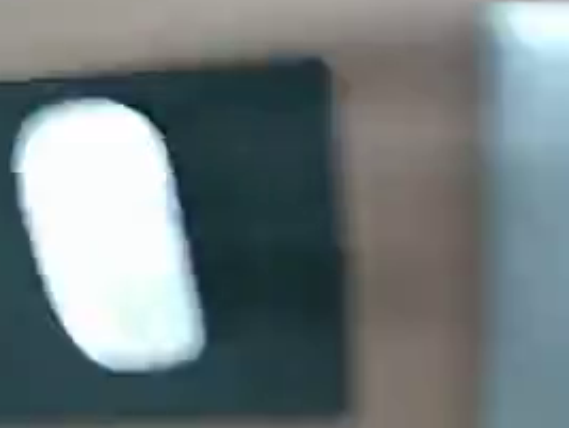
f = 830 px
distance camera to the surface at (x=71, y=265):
33.2 centimetres.
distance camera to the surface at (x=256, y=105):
32.8 centimetres.
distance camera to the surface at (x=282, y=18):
31.8 centimetres.
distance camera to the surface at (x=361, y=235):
34.1 centimetres.
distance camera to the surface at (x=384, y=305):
34.9 centimetres.
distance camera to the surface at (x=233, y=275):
35.1 centimetres.
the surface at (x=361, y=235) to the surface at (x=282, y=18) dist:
9.3 centimetres.
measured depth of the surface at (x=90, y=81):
33.1 centimetres.
